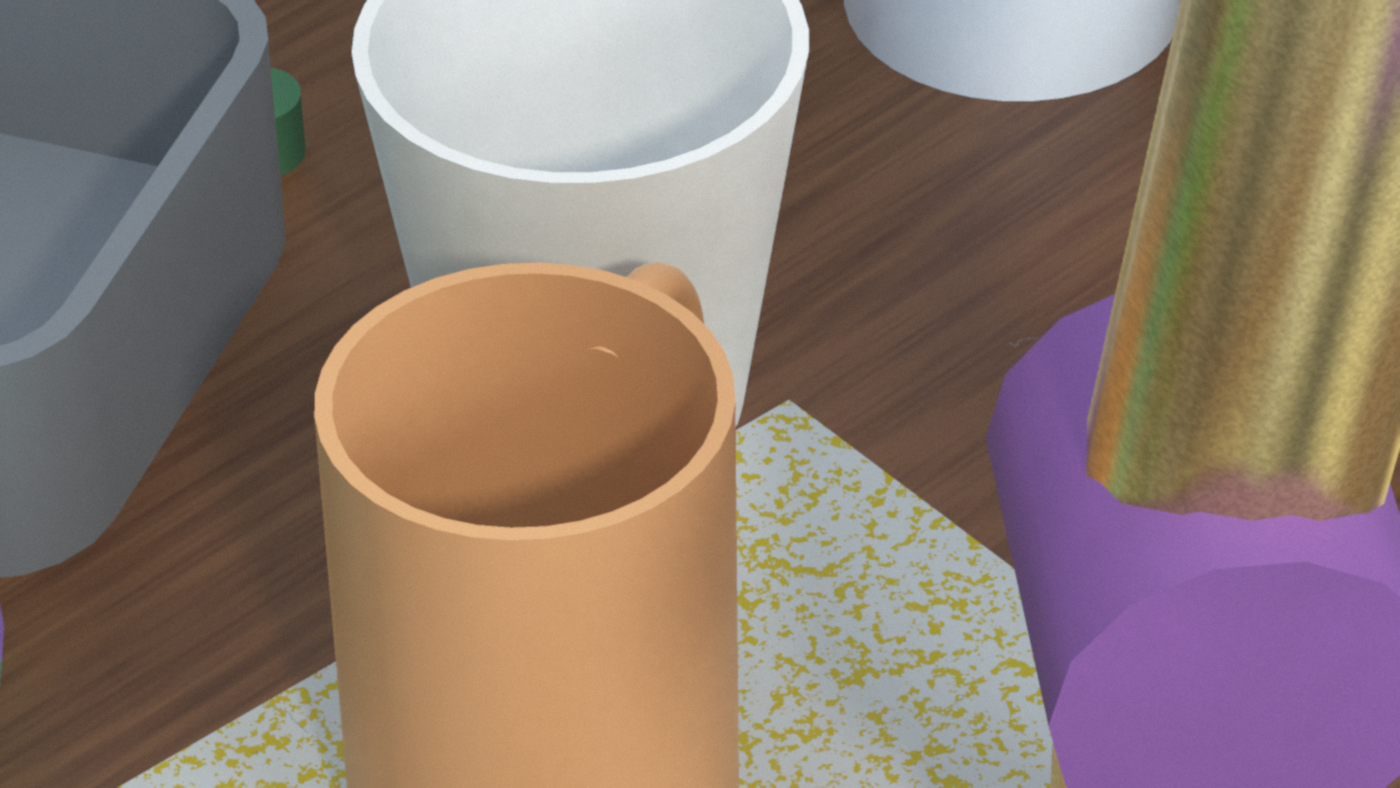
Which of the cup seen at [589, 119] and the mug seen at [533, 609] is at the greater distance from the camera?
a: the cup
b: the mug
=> a
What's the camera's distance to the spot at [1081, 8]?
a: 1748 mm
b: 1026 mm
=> b
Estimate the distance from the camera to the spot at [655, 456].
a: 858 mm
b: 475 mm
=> a
